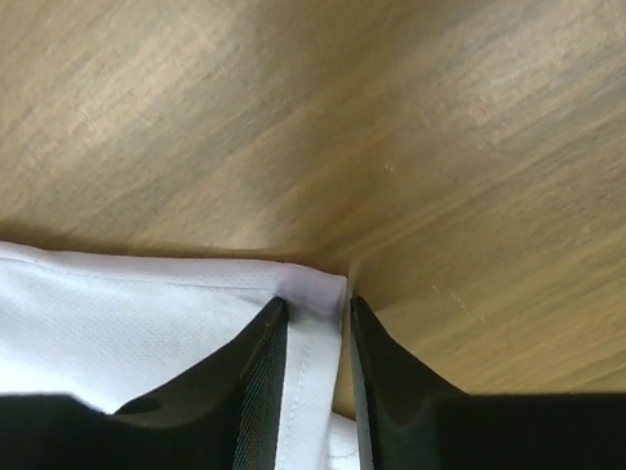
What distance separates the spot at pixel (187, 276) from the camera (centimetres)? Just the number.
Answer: 14.6
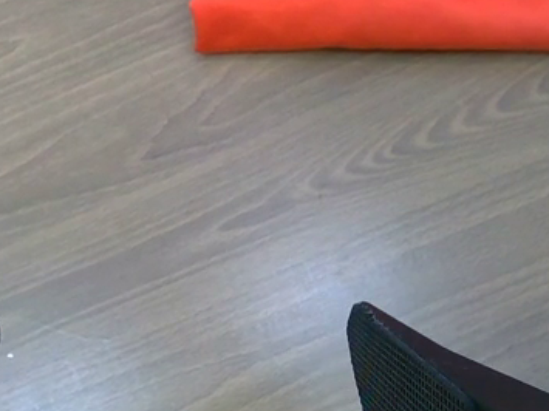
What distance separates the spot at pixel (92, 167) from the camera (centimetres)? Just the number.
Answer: 35.5
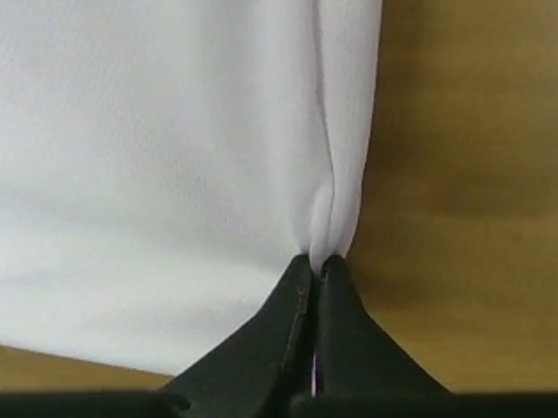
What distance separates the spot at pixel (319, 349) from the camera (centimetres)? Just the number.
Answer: 9.7
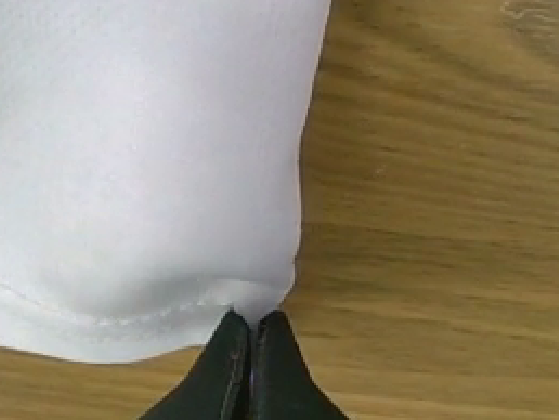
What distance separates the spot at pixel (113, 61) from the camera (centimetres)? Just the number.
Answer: 11.5
